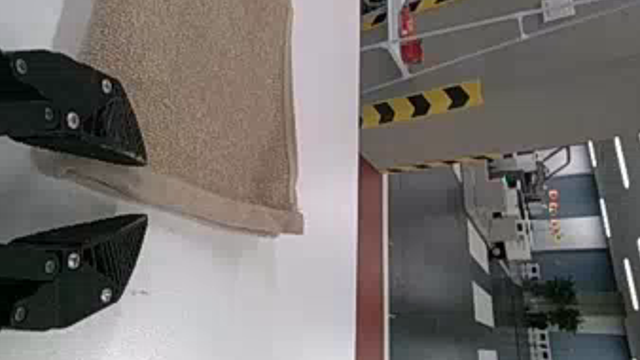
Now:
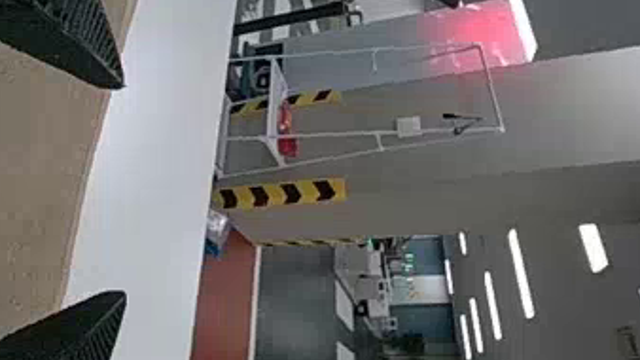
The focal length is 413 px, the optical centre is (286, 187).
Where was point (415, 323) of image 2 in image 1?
[562, 270]
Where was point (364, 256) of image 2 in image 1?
[499, 192]
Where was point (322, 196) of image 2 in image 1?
[455, 103]
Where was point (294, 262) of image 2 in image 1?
[422, 195]
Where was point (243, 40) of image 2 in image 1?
out of view
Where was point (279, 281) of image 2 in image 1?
[408, 212]
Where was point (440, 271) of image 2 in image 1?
[593, 212]
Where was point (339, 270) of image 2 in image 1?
[471, 209]
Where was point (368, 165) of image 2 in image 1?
[507, 61]
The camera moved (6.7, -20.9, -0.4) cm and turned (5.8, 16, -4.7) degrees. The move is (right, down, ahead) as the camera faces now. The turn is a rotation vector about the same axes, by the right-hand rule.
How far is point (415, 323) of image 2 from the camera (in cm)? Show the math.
Same point in image 1: (562, 270)
Lens distortion: small
Without the rotation = (562, 270) rotated by (-5.8, -16, 4.7) degrees = (415, 317)
Shift in y = 317 - 323 = -6 px, too small to triangulate
Depth by eye ≈ 1377.8 cm
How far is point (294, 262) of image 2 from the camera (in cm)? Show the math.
Same point in image 1: (422, 195)
Lens distortion: small
Without the rotation = (422, 195) rotated by (-5.8, -16, 4.7) degrees = (300, 242)
Shift in y = 242 - 262 = -20 px
Pixels from centre = 242 - 187 = 55 px
Depth = (focal length * move down - pixels from centre * move ahead) / shift = (413 * (-20.9) - 55 * (-0.4)) / (-20) = (-8631.7 - (-22)) / (-20) = -8609.7 / (-20) = 430.5 cm
